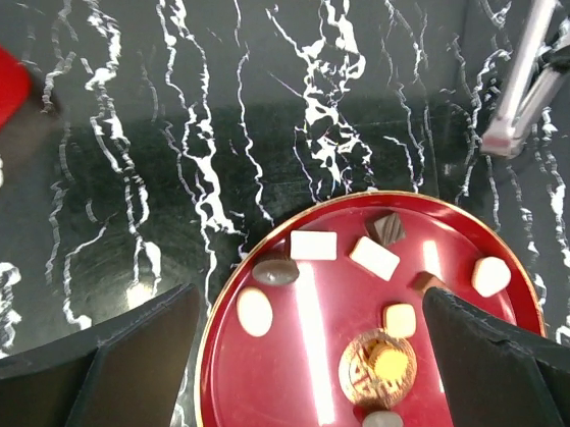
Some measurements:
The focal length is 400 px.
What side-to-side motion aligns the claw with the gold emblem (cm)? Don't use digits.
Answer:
Five centimetres to the right.
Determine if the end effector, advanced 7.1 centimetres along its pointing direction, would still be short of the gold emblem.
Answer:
No.
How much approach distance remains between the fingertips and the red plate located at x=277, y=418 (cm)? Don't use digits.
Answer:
Two centimetres.
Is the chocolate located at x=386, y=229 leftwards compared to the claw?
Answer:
No.
